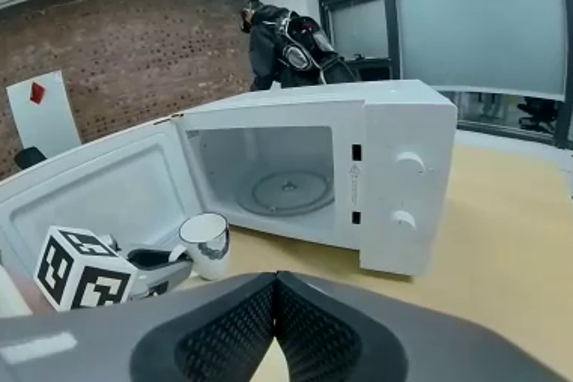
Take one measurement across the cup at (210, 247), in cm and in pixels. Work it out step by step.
Actual size: about 7.5 cm
Opposite edges: (179, 247), (229, 247)
Apparent size = 229 - 179 = 50 px
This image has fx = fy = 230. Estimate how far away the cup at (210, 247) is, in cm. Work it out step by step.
Distance = focal length * actual size / apparent size = 230 * 7.5 / 50 = 34.5 cm
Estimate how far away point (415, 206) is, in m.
0.242
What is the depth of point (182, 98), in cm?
287.3
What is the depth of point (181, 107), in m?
2.896
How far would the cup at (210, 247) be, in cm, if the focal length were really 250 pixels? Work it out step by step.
Distance = focal length * actual size / apparent size = 250 * 7.5 / 50 = 37.5 cm
